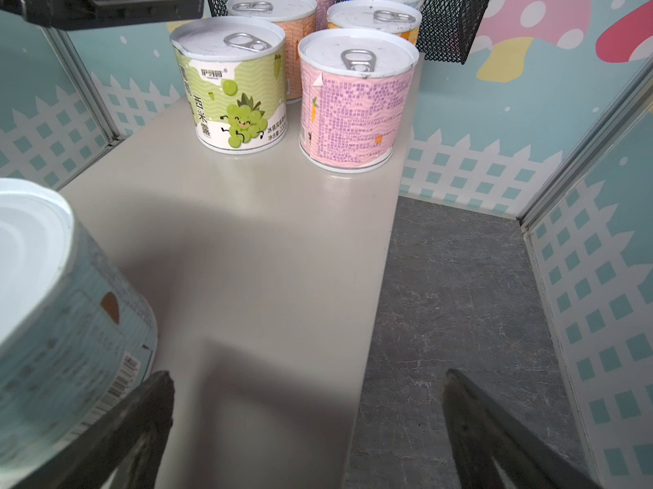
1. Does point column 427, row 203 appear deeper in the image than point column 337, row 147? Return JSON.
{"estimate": true}
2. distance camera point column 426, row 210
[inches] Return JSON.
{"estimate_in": 27.0}
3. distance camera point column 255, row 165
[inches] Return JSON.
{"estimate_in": 7.6}
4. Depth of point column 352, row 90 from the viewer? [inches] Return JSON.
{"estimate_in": 6.1}
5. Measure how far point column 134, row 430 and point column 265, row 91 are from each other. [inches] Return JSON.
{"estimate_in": 6.9}
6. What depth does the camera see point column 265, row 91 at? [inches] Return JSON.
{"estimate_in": 6.9}
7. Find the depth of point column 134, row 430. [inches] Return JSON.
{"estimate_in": 2.9}
